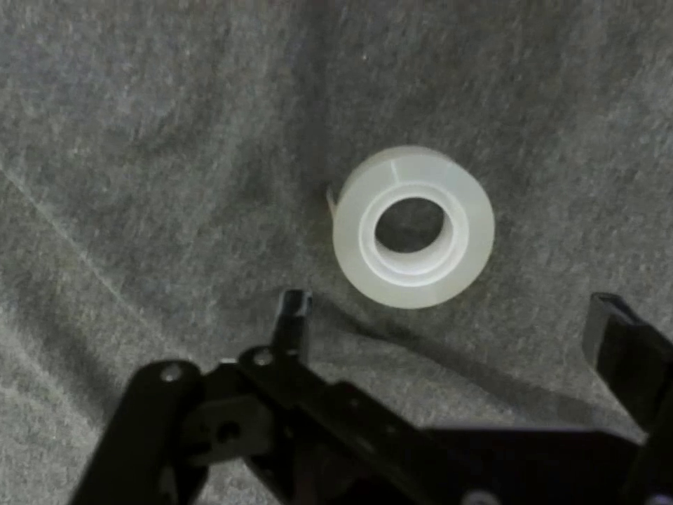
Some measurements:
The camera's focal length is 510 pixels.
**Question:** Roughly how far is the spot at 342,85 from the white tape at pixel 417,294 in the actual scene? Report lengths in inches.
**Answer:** Straight line: 3.0 inches.

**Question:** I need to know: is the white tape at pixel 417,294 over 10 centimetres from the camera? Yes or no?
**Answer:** Yes

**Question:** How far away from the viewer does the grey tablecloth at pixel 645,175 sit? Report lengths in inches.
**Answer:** Estimated at 7.0 inches.

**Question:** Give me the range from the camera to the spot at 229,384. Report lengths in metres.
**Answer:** I'd say 0.114 metres.

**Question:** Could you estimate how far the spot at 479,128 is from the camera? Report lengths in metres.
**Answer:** It's roughly 0.176 metres from the lens.

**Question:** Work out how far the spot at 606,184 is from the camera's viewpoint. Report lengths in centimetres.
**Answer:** Looks like 18.0 centimetres.

